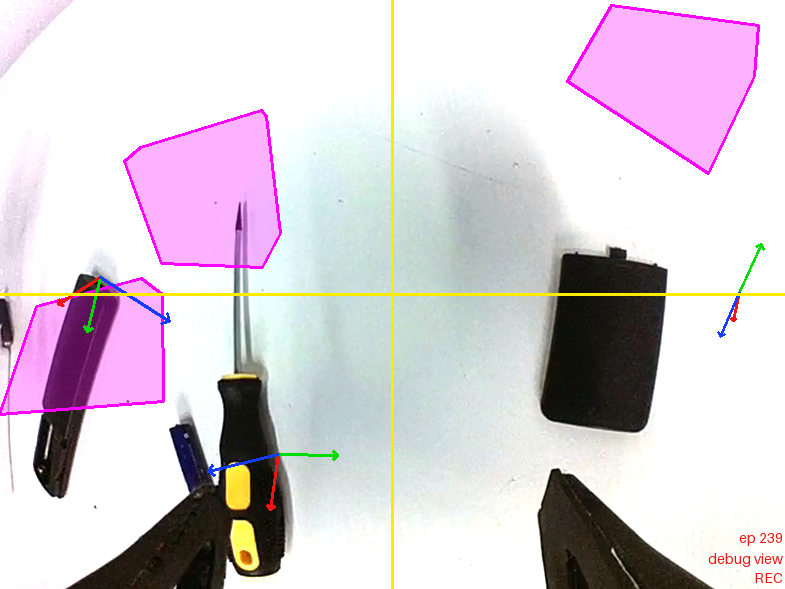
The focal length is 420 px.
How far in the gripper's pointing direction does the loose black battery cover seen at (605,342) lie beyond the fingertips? 4.4 cm from the fingertips.
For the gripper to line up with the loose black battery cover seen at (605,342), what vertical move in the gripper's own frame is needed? Jog 1.9 cm up.
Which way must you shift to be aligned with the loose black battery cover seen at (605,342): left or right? Confirmed: right.
